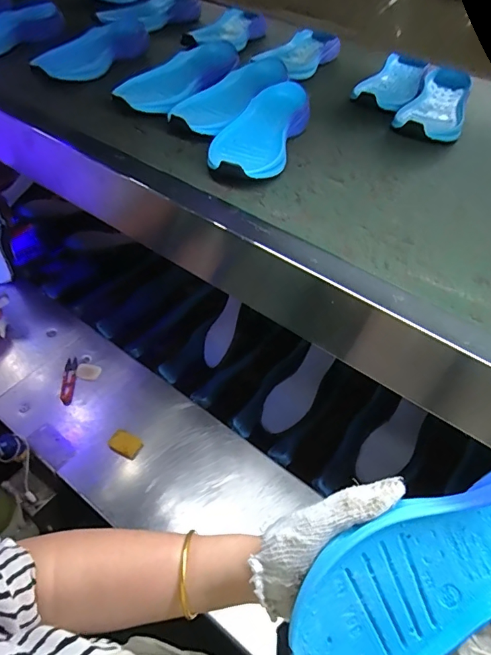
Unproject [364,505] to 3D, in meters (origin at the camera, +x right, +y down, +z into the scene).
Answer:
(0.080, 0.120, 0.292)

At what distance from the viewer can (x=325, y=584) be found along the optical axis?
283 millimetres

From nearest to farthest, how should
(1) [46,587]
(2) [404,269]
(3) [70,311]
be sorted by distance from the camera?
(1) [46,587] → (2) [404,269] → (3) [70,311]

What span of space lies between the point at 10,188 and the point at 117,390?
2.614 ft

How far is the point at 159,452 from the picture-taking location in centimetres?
75.4

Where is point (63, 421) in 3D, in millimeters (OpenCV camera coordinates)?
(-328, 169, 785)

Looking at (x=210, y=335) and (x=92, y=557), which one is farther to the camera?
(x=210, y=335)

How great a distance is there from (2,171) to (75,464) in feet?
3.70

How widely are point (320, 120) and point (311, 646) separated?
2.210ft

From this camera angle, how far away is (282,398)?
863 millimetres

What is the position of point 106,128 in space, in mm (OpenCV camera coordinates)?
(-212, -305, 665)

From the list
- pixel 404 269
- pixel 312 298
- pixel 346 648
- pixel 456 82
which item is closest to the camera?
pixel 346 648

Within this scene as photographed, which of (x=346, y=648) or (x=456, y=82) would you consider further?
(x=456, y=82)

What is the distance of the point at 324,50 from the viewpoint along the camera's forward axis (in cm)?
85.1

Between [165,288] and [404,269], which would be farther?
[165,288]

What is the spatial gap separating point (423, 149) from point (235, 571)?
0.62 m

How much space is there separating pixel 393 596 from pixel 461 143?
64.3 cm

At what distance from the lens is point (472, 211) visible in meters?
0.53

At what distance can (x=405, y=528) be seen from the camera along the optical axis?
0.29 meters

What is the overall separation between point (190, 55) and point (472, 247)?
57.9cm

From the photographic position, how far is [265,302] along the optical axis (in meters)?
1.00

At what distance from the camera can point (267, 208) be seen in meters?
0.51

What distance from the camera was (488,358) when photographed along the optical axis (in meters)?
0.37
